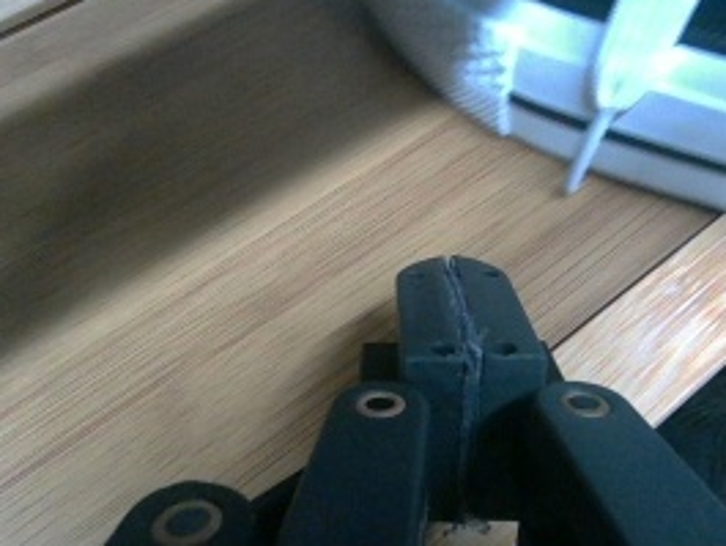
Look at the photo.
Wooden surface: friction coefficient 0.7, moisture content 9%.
Prompt: Depth estimate for the spot near (154, 303), please. Measure in inches. A rough figure will do.
Response: roughly 5 in

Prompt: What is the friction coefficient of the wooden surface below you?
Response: The wooden surface's friction coefficient is 0.7.

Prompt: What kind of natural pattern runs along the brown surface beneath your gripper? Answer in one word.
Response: Grain

Prompt: What depth does the camera see the spot near (658, 83) at in inches? A rough figure will do.
Response: roughly 4 in

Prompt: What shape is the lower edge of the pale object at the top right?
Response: Curved, like an arc

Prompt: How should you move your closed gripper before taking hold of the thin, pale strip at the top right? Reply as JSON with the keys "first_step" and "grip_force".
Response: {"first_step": "open the fingers", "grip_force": "gentle"}

